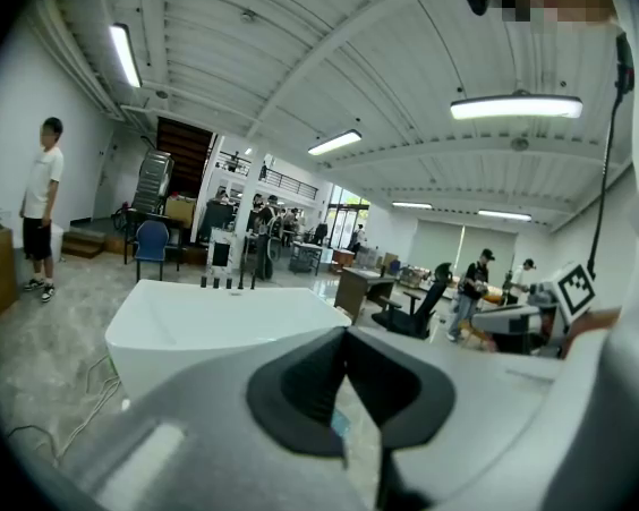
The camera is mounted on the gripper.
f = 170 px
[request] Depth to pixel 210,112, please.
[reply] 2.25 m
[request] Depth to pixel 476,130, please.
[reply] 1.24 m
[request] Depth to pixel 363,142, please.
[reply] 2.50 m
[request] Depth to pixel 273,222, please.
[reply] 3.03 m
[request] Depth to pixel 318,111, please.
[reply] 1.98 m
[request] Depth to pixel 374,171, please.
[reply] 3.63 m
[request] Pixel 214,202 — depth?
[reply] 3.19 m
